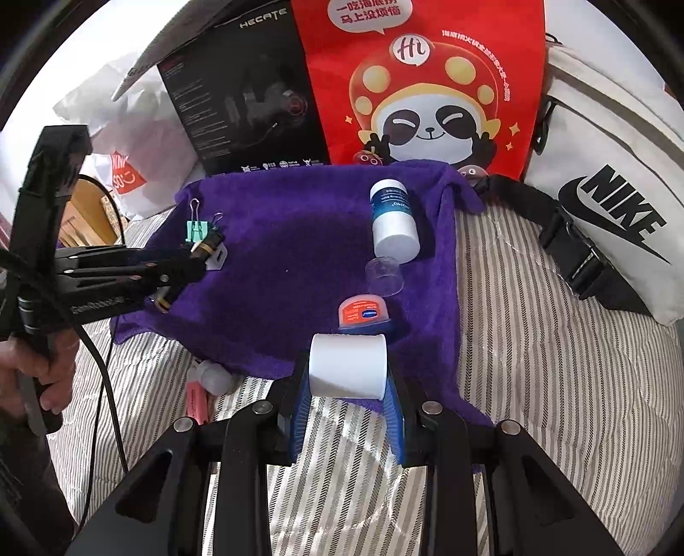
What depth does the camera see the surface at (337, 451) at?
About 147 mm
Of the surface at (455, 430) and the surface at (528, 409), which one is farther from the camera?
The surface at (528, 409)
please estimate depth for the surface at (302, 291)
About 213 mm
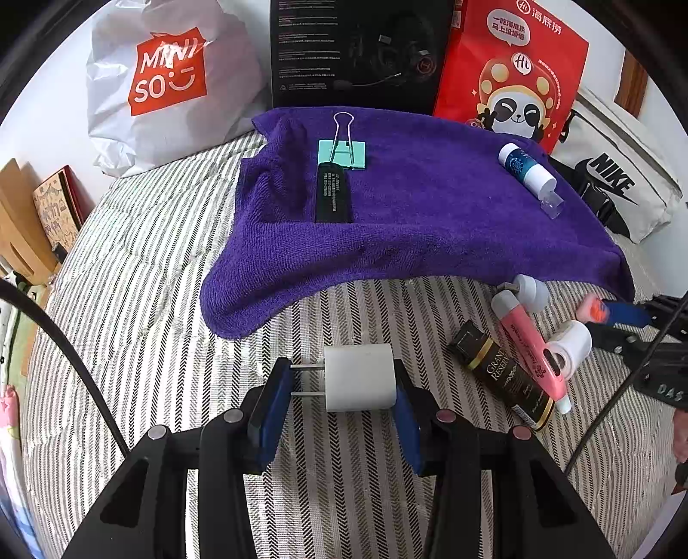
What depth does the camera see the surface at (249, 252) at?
About 120 mm
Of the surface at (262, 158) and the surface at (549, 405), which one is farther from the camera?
The surface at (262, 158)
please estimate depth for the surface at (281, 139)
About 185 mm
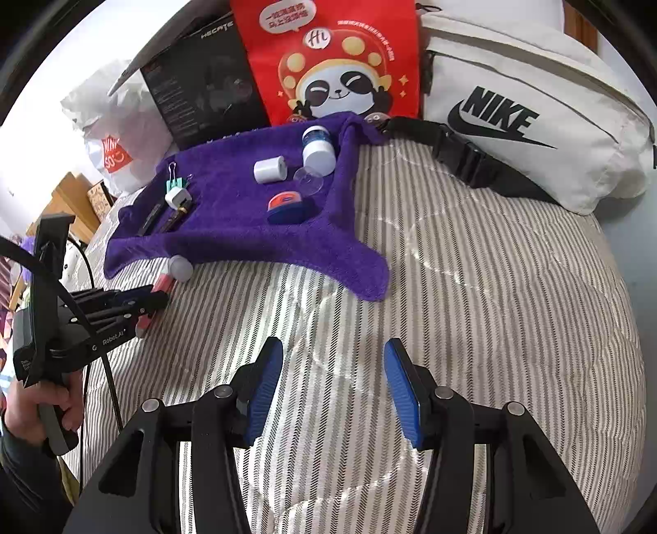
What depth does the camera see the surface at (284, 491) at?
About 119 mm
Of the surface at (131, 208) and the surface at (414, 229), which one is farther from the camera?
The surface at (131, 208)
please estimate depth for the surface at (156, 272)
About 248 mm
